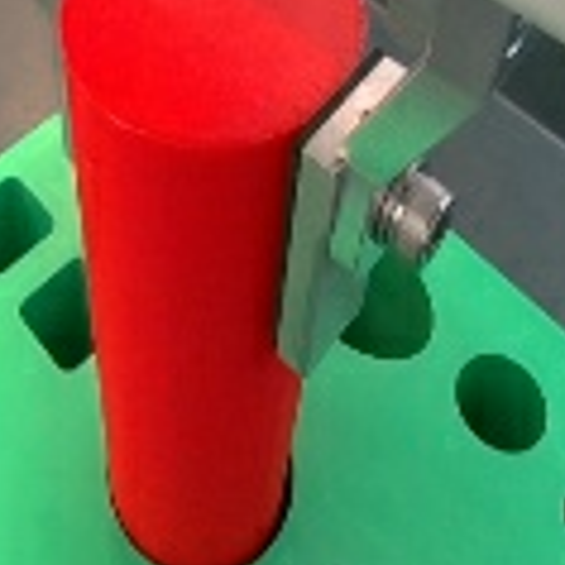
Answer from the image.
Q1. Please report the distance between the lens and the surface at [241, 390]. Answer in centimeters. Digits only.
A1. 14.4

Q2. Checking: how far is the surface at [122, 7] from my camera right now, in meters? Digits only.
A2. 0.122

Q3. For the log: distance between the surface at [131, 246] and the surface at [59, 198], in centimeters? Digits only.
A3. 14.1

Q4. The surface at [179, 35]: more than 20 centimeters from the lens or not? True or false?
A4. false

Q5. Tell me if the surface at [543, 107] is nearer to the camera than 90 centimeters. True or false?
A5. true

